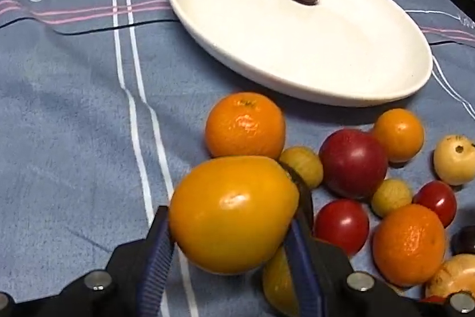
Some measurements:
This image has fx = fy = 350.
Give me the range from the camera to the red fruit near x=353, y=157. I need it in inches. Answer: 7.3
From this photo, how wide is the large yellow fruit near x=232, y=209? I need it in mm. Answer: 38
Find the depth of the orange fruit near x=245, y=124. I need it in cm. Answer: 18.6
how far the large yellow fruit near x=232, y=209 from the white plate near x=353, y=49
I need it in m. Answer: 0.265
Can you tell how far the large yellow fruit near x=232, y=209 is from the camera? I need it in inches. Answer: 3.8
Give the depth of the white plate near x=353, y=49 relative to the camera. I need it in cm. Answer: 31.4
